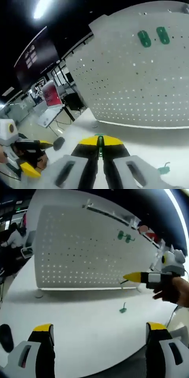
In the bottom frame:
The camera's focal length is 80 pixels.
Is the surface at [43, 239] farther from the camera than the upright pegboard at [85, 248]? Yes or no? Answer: No
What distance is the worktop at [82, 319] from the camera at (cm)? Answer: 29.7 cm
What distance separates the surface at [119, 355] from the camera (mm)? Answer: 196 mm
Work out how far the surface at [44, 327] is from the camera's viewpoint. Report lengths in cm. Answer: 8.1 cm
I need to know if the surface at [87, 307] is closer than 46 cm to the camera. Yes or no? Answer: Yes
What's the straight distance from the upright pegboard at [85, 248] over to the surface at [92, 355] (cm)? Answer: 38.5 cm
